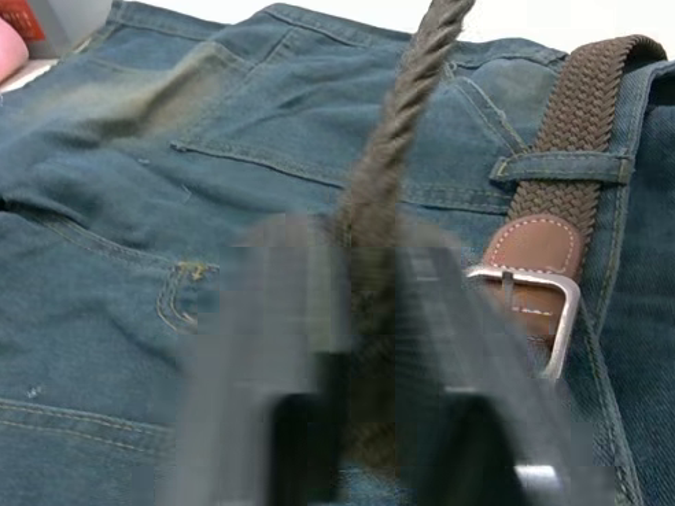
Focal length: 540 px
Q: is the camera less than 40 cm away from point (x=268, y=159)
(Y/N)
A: Y
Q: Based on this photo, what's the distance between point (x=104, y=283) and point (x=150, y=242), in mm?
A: About 27 mm, straight-line.
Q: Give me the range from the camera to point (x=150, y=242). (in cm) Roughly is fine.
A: Maybe 24 cm.
